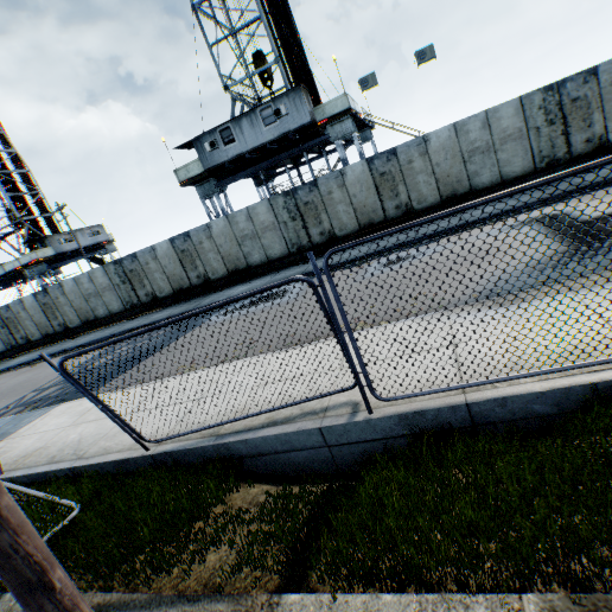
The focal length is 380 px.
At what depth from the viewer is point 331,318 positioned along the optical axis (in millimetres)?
4595

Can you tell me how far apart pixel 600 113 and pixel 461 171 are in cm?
499

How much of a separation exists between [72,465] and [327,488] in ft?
16.8

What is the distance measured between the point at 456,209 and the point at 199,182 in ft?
73.9

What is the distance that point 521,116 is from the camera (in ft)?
46.8

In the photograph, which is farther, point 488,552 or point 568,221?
point 568,221

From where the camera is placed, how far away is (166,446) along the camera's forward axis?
6.15 m

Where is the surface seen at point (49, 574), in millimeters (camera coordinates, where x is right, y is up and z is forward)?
(-1351, -1413, 2055)

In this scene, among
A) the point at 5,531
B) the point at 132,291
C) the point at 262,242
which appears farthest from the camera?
the point at 132,291

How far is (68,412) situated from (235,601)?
8667 mm

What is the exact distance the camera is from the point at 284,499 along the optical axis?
13.9ft

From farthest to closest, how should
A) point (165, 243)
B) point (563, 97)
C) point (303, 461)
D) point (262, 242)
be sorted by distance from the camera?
point (165, 243) → point (262, 242) → point (563, 97) → point (303, 461)

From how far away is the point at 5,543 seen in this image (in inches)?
76.1

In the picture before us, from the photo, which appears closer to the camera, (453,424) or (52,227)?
(453,424)

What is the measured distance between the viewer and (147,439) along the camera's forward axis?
19.9 feet

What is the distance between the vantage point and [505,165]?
49.1 ft

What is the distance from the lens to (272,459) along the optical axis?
5.47 m

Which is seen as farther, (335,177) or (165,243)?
(165,243)

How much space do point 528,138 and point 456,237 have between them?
228 inches

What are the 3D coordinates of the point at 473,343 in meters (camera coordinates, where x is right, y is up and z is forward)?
(2.47, -0.54, 5.53)

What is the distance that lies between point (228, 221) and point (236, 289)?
361 cm

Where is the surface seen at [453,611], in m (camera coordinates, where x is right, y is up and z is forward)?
(0.97, -2.01, 2.51)

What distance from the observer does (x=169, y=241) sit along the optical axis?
20.3 m
